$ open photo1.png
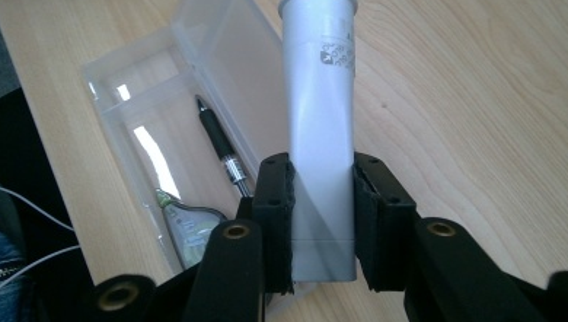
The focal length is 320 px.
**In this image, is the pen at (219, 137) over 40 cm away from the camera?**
No

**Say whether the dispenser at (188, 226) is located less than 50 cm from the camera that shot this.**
Yes

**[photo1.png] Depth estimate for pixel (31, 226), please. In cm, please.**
28.3 cm

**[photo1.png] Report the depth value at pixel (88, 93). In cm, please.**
24.0 cm

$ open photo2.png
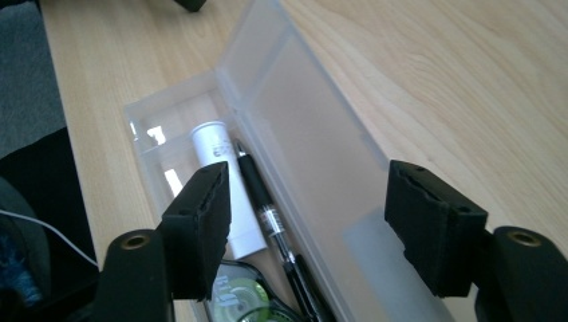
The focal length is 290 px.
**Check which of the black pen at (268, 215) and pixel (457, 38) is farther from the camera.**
Pixel (457, 38)

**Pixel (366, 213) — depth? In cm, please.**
19.3 cm

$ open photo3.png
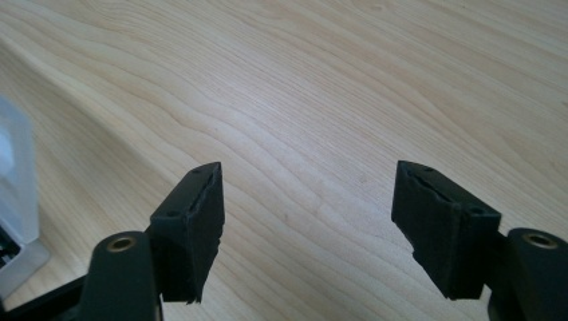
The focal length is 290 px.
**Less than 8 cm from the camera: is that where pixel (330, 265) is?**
No

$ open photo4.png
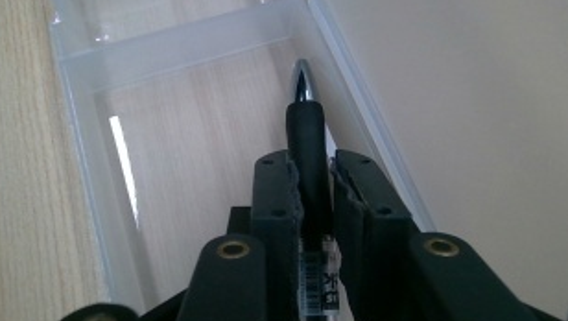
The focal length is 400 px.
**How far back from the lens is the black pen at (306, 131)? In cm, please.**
9.6 cm

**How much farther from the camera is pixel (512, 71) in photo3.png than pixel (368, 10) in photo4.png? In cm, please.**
7.7 cm

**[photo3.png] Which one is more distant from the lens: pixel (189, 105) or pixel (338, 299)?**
Pixel (189, 105)

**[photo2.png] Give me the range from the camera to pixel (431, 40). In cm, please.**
24.3 cm

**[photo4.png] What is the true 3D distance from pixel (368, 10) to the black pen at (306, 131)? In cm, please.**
6.9 cm

